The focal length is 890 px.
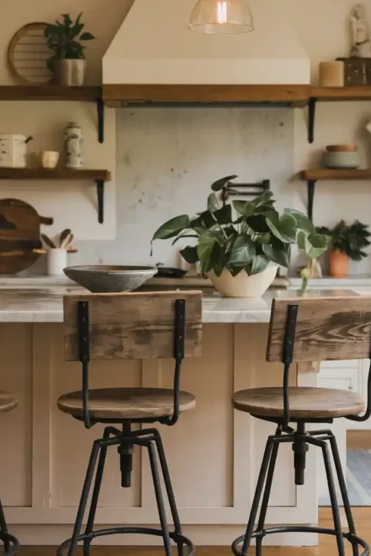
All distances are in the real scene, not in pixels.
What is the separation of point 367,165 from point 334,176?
357 millimetres

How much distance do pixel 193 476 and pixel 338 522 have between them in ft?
2.27

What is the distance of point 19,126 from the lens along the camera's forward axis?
545 cm

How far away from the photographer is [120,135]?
544 centimetres

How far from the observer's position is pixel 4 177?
5246 millimetres

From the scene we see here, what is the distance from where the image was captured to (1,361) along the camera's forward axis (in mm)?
3084

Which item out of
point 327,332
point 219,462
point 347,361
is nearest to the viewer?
point 327,332

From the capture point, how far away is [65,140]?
5329 mm

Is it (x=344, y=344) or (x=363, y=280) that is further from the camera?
(x=363, y=280)

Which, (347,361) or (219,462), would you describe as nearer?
(219,462)

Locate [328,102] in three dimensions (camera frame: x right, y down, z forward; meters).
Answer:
(0.87, -1.07, 5.49)

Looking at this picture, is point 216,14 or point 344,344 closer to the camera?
point 344,344

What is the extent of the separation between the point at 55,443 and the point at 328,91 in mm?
2975

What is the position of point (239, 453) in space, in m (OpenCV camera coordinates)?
(0.19, 0.61, 3.10)

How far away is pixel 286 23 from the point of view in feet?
16.5

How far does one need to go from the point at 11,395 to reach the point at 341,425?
1.31 metres

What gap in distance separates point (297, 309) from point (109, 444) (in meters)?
0.67

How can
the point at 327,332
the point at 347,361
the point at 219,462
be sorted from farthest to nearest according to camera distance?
the point at 347,361
the point at 219,462
the point at 327,332

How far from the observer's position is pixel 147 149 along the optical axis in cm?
544

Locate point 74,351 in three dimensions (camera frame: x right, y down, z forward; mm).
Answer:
(-303, 200, 2431)

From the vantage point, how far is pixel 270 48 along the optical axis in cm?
495

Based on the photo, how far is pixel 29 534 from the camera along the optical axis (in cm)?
311

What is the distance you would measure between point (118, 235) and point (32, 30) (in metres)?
1.34
